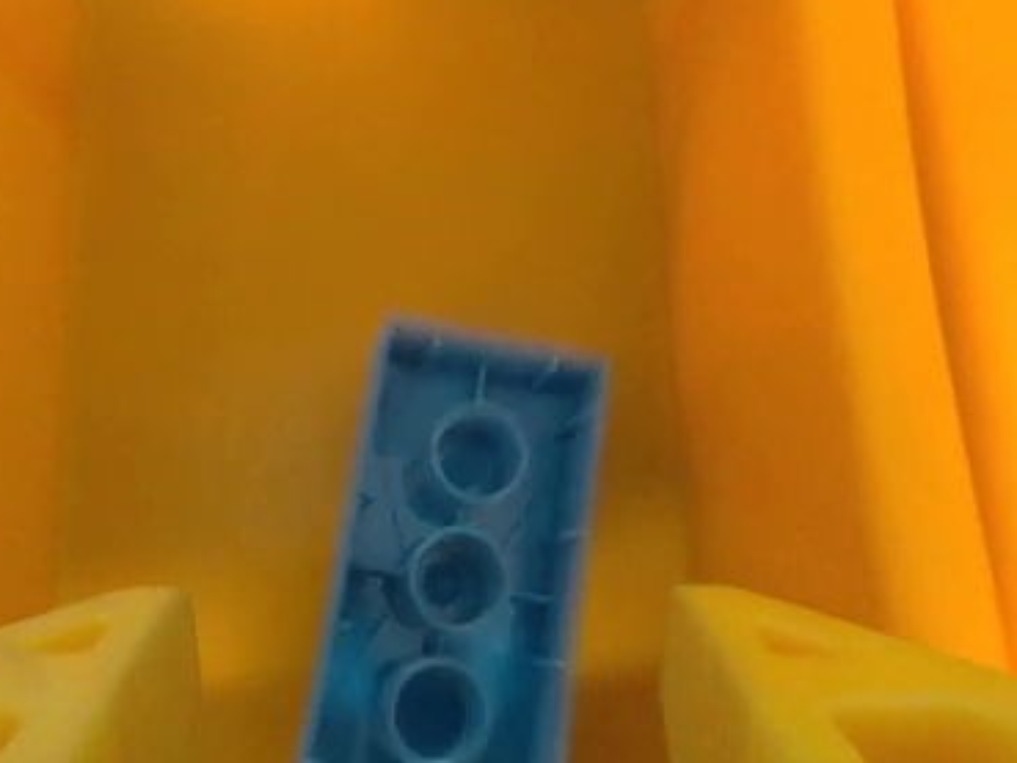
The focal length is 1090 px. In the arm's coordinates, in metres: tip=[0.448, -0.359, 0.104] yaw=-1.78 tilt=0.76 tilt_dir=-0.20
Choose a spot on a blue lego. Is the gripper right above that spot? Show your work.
Blue lego: at (450, 593)
Where the gripper would land: (433, 628)
Gap right in the picture: about 0.003 m
Gap up in the picture: about 0.005 m
Picture right, in the arm's axes = (cos(yaw), sin(yaw)) = (cos(-1.78), sin(-1.78)) = (-0.208, -0.978)
Picture up, in the arm's axes = (-sin(yaw), cos(yaw)) = (0.978, -0.208)
Move = gap right * picture right + gap up * picture up = 0.003 * (-0.208, -0.978) + 0.005 * (0.978, -0.208) = (0.004, -0.004) m
New position = tip + move = (0.448, -0.359) + (0.004, -0.004) = (0.452, -0.363) m
Distance to move = sqrt(0.004^2 + (-0.004)^2) = 0.006 m
Lined up (within 0.02 m)? 0.006 < 0.02, so yes
